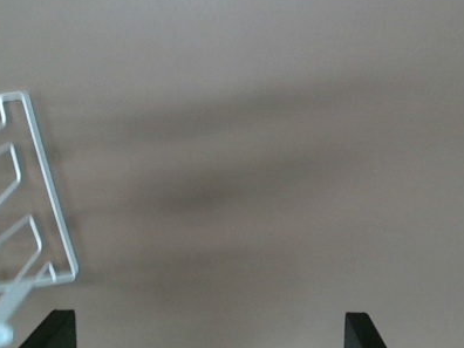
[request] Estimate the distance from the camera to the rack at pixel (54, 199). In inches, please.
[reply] It's roughly 20.6 inches from the lens.
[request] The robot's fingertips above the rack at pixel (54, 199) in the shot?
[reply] No.
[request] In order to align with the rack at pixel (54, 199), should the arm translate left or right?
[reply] Left, no doubt.
